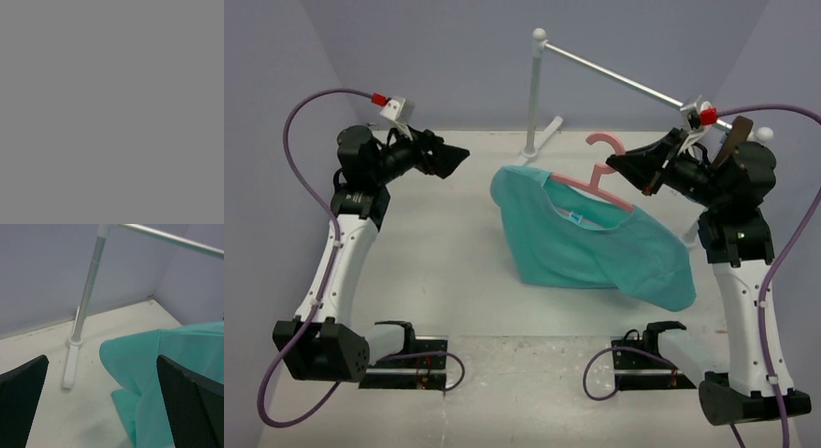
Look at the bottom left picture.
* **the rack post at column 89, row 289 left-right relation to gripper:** left
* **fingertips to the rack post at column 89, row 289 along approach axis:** 35 cm
